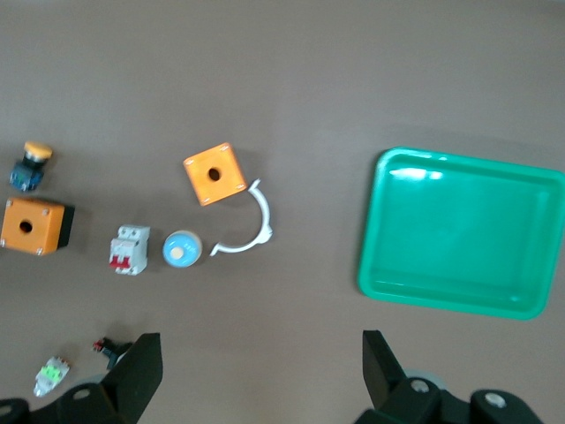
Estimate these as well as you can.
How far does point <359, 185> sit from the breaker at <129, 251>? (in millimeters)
Roughly 397 mm
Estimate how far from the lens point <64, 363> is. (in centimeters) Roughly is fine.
Roughly 62 cm
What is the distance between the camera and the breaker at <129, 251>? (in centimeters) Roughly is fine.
Roughly 54 cm
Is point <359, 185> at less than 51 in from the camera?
Yes
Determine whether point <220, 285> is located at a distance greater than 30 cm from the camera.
Yes
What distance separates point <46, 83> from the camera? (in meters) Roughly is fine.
Roughly 0.58 m
